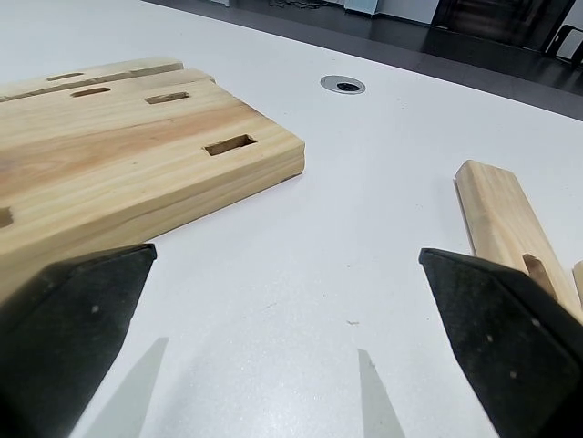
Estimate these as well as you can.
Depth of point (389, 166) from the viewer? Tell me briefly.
Point (389, 166) sits about 23.2 centimeters away.
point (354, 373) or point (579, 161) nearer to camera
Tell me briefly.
Point (354, 373) is nearer the lens.
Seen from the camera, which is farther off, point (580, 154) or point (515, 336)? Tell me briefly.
Point (580, 154) lies farther out.
